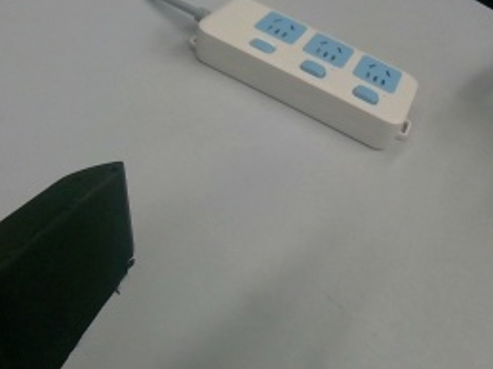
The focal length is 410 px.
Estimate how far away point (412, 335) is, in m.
0.216
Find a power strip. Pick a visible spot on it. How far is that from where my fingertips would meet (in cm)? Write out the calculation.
Where the fingertips would meet: at (328, 176), depth ~ 11.4 cm
Power strip: at (328, 78), depth ~ 29.6 cm
Forward = object depth - fingertip depth = 29.6 - 11.4 = 18.2 cm
Right of the fingertips ~ 1.5 cm
Down from the fingertips ~ -5.7 cm
Straight-line distance = sqrt(forward**2 + right**2 + down**2) = sqrt(18.2**2 + 1.5**2 + (-5.7)**2) = 19.1 cm
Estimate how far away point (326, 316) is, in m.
0.212
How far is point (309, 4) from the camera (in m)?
0.422
